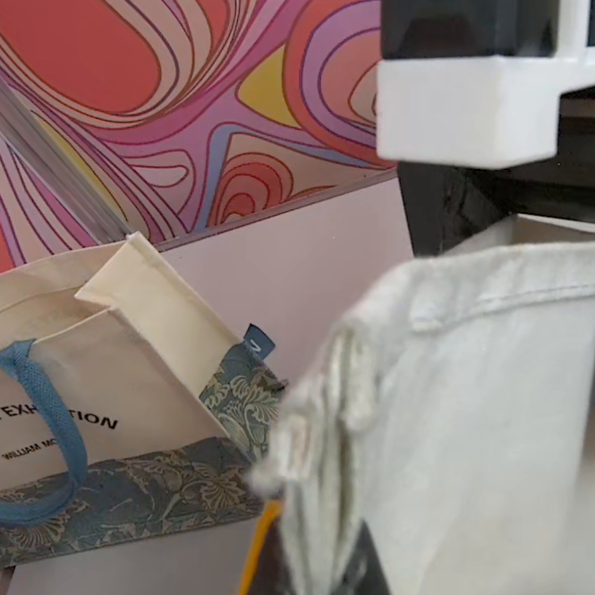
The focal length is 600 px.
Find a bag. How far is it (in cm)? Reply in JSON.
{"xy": [65, 407], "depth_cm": 44.9}
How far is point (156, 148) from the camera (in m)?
0.839
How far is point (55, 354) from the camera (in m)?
0.433
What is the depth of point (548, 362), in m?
0.154
